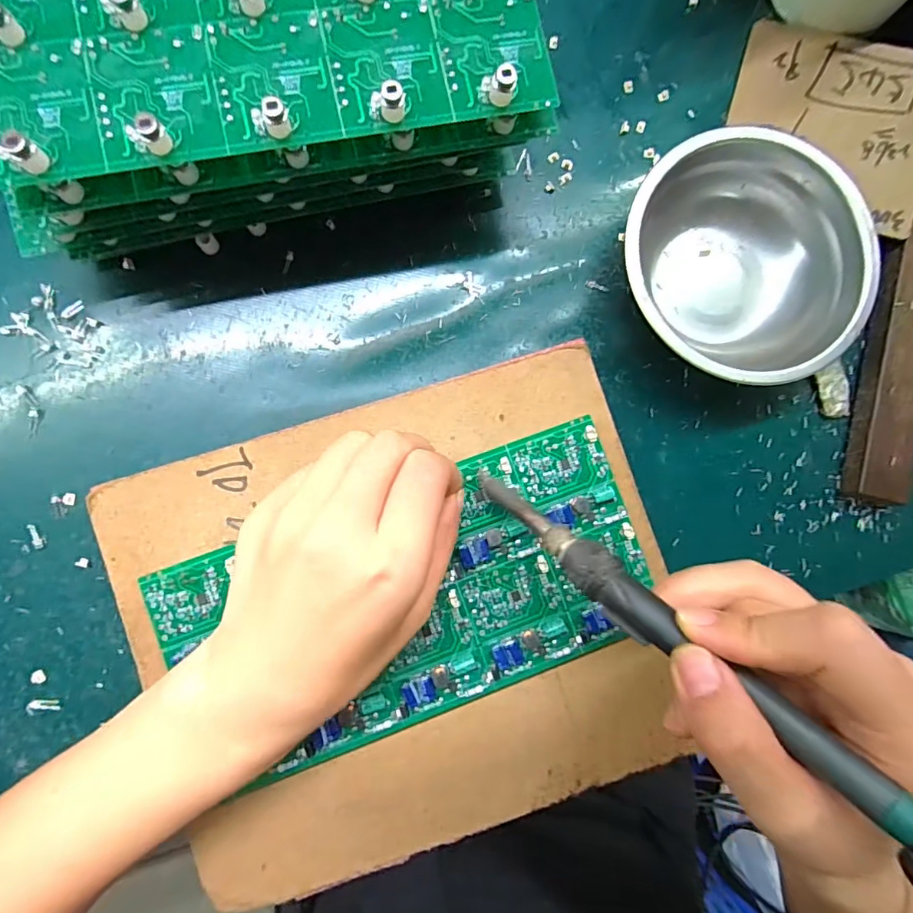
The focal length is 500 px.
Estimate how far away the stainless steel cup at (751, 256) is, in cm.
26.7
